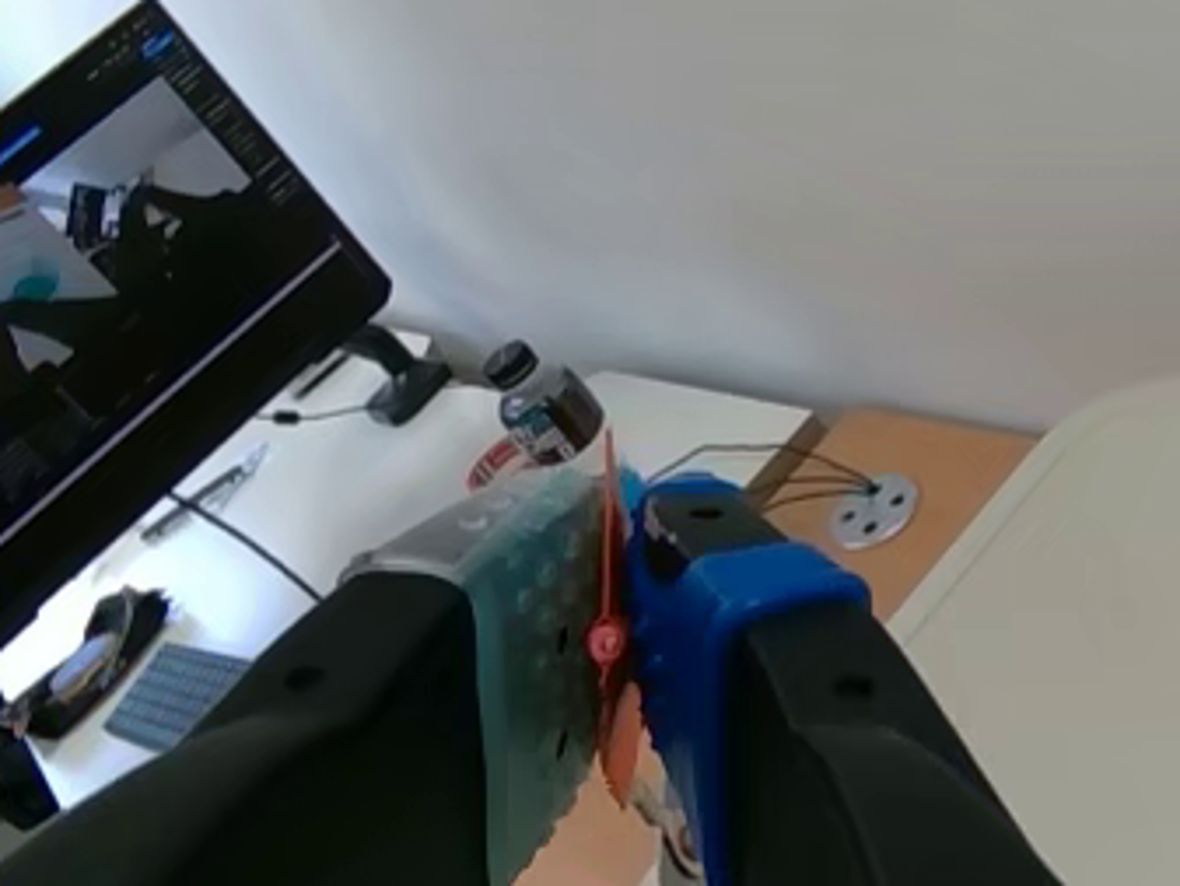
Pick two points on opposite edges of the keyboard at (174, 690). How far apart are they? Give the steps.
Actual span: about 11.4 cm
Edges: (131, 739), (208, 653)
Span in the image = sqrt((208 - 131)^2 + (739 - 653)^2) = 115 px
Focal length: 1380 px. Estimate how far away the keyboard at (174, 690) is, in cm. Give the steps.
Depth = focal length * actual span / span in the image = 1380 * 11.4 / 115 = 136.8 cm
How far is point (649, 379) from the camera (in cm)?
144.4
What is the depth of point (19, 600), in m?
1.332
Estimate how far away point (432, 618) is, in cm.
9.8
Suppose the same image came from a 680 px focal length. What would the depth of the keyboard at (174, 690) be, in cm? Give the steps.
Depth = focal length * actual span / span in the image = 680 * 11.4 / 115 = 67.4 cm
